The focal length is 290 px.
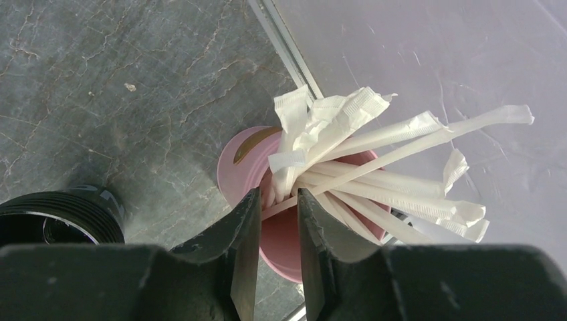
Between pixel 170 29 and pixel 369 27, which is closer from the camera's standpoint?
pixel 369 27

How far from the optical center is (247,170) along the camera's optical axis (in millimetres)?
196

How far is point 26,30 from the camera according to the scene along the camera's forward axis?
24.7 centimetres

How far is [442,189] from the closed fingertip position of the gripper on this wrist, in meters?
0.098

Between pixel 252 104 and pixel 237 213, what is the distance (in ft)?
0.754

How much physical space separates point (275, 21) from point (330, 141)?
228 millimetres

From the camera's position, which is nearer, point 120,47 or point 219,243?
point 219,243

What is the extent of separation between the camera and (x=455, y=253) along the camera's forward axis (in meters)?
0.033

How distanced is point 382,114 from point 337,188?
0.142m

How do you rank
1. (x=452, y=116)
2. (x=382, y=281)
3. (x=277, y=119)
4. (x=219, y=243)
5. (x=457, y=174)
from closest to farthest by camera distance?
(x=382, y=281) → (x=219, y=243) → (x=457, y=174) → (x=452, y=116) → (x=277, y=119)

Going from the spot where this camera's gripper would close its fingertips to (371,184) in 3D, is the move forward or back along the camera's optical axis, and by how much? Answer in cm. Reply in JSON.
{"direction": "forward", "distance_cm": 5.0}

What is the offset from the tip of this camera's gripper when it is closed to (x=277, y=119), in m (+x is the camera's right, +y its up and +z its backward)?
(-0.003, 0.065, -0.183)

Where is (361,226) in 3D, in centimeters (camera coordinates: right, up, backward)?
(5.6, -4.6, -20.3)

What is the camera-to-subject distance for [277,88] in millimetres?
328

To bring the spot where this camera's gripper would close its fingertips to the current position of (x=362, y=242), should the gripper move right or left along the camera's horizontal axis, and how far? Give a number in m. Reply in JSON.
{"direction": "right", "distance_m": 0.024}

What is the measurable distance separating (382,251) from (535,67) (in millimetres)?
193

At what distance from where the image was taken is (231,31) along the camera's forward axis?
0.993 ft

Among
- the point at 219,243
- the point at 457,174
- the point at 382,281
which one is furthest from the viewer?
the point at 457,174

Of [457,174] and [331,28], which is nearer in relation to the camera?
[457,174]

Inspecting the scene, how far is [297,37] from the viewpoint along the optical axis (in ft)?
1.163

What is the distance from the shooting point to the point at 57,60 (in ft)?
0.842

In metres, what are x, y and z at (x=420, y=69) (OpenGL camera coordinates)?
(0.111, 0.074, -0.232)

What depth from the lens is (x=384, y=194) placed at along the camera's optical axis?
19.6 cm

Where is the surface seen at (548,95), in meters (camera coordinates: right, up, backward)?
(0.154, 0.038, -0.165)

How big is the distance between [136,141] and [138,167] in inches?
1.03

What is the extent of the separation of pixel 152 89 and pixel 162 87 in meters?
0.010

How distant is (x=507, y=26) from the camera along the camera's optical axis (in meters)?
0.161
